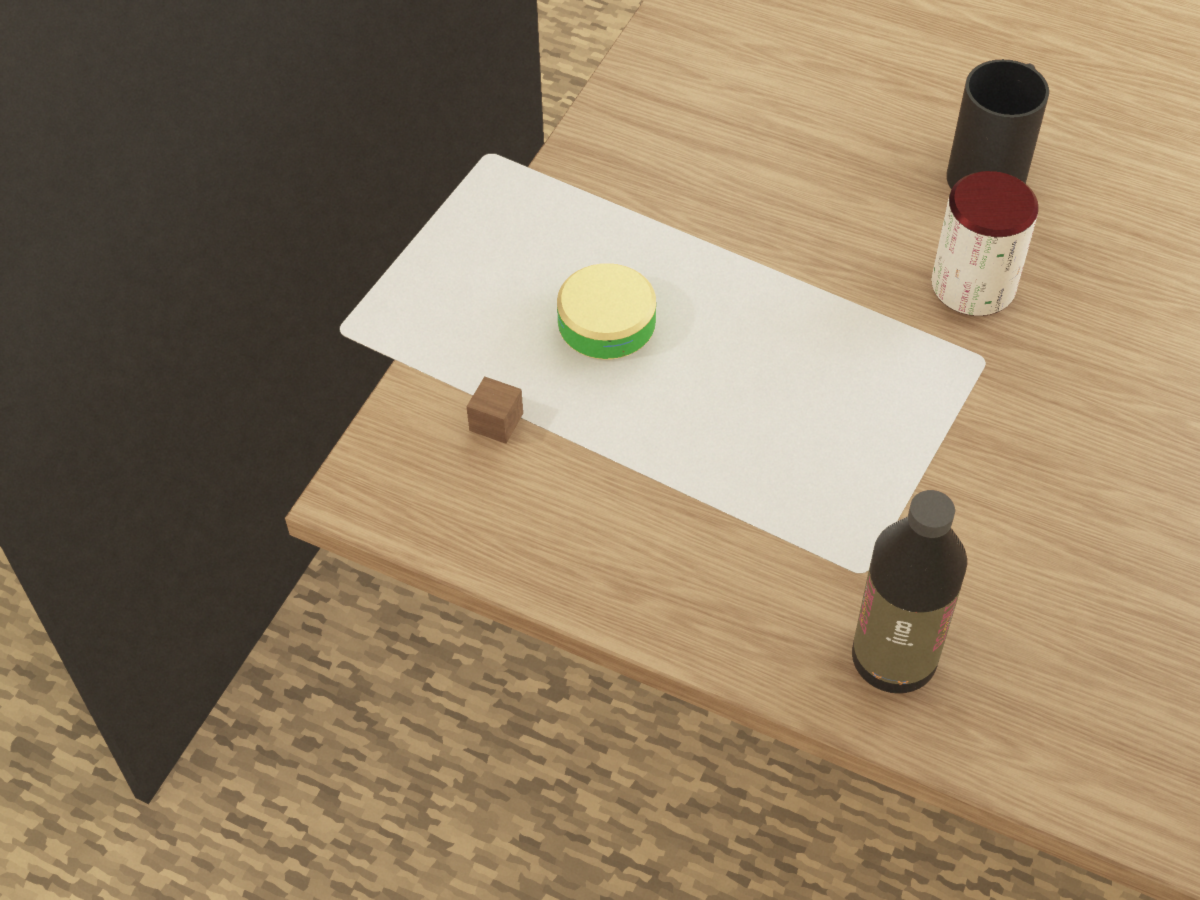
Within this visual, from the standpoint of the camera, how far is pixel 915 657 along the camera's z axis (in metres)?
1.291

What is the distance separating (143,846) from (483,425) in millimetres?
1016

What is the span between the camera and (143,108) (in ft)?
5.511

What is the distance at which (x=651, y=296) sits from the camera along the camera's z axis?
151.7cm

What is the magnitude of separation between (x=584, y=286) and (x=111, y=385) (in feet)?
1.842

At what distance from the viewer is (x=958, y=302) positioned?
5.037 feet

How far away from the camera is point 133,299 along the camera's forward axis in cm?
178.3

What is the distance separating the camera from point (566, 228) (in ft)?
5.283

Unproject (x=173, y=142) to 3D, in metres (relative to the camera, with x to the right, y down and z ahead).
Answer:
(-0.419, -0.302, 1.748)

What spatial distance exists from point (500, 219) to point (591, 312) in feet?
0.545

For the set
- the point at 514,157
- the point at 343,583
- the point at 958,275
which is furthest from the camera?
the point at 514,157

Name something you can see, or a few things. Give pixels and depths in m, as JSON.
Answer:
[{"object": "block", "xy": [495, 409], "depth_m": 1.451}]

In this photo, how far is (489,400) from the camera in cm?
145.6

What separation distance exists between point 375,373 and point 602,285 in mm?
943

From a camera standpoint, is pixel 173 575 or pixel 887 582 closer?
pixel 887 582

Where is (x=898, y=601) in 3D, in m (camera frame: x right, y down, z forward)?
(0.207, 0.105, 1.234)

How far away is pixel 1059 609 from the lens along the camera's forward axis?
1.377 m

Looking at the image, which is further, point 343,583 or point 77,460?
point 343,583
